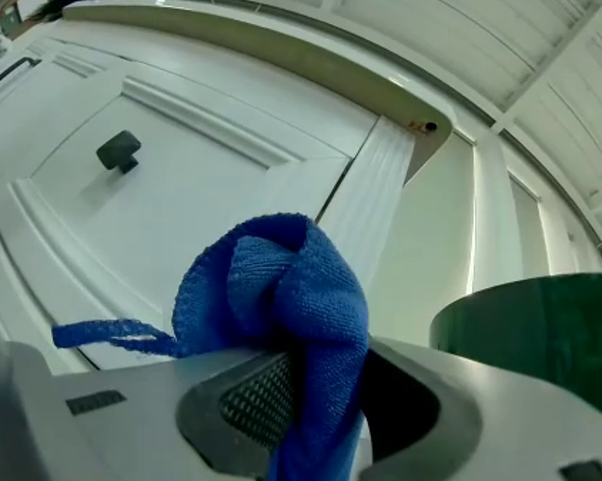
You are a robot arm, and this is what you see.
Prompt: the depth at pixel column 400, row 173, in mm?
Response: The distance between the lens and pixel column 400, row 173 is 183 millimetres.

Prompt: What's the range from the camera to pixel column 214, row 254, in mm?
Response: The z-distance from the camera to pixel column 214, row 254 is 105 millimetres.

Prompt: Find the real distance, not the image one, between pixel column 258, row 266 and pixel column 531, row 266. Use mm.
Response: From pixel column 258, row 266 to pixel column 531, row 266 it is 2085 millimetres.

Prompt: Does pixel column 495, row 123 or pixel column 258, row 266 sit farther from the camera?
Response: As for pixel column 495, row 123 and pixel column 258, row 266, the farther away is pixel column 495, row 123.

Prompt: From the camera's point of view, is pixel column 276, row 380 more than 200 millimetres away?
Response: No

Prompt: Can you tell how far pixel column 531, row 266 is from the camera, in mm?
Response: In camera coordinates, pixel column 531, row 266 has a depth of 1128 millimetres.

